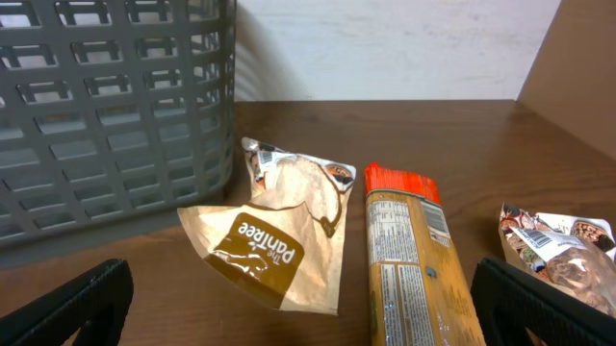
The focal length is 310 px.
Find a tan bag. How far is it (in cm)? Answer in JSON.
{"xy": [270, 241], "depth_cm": 26.2}
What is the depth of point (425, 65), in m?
0.607
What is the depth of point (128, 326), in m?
0.243
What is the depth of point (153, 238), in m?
0.317
